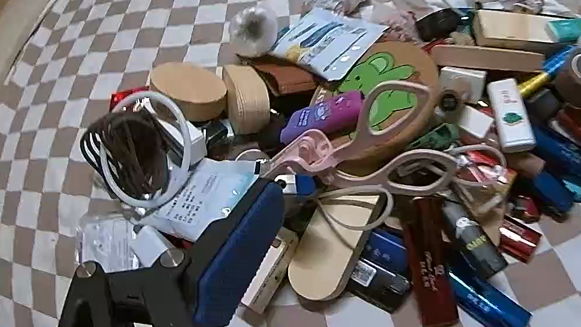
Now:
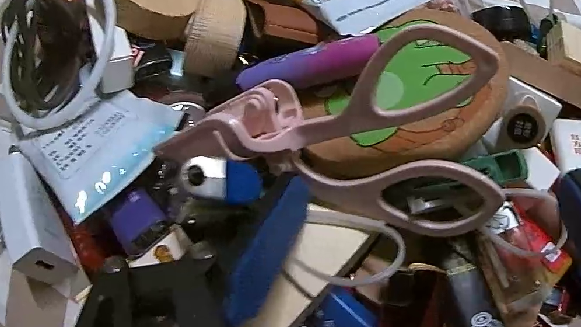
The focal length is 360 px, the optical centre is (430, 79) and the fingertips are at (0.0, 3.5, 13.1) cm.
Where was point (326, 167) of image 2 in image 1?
[352, 169]
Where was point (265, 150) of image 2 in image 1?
[318, 170]
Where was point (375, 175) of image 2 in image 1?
[381, 167]
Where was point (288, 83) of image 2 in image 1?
[319, 130]
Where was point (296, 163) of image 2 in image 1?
[335, 173]
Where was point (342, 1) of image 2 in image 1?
[323, 54]
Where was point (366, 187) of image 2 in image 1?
[378, 176]
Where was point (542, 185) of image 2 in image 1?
[482, 132]
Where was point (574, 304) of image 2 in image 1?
[538, 206]
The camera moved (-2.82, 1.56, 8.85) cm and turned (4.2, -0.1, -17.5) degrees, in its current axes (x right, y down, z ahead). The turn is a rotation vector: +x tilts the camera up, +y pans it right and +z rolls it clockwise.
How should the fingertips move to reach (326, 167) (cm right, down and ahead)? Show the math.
In image 1: (352, 169)
Lens distortion: small
Corrected for the turn = (352, 169) rotated by (-4.2, 0.1, 17.5) degrees = (323, 169)
Parallax in x = 323 - 326 = -3 px, too small to triangulate
Depth ≈ 11.6 cm
Right of the camera ≈ -3.5 cm
Down from the camera ≈ 3.0 cm
From the fingertips = (right, down, depth) - fingertips = (-3.5, 3.0, 11.6) - (0.0, 3.5, 13.1) = (-3.5, -0.5, -1.5) cm
Between the fingers? maybe
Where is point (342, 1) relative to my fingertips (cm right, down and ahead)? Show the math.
In image 1: (323, 54)
Lens distortion: small
Corrected for the turn = (323, 54) rotated by (-4.2, 0.1, 17.5) degrees = (333, 49)
Parallax in y = 49 - 1 = 48 px
Pixels from centre = 49 - 79 = -30 px
Depth = (focal length × move down - pixels from centre × move ahead) / parallax = (360 × 1.56 - (-30) × 8.85) / 48 = (561.6 - (-265.5)) / 48 = 827.1 / 48 = 17.2 cm
Right of the camera ≈ -4.4 cm
Down from the camera ≈ -3.9 cm
From the fingertips = (right, down, depth) - fingertips = (-4.4, -3.9, 17.2) - (0.0, 3.5, 13.1) = (-4.4, -7.4, 4.1) cm
Between the fingers? no
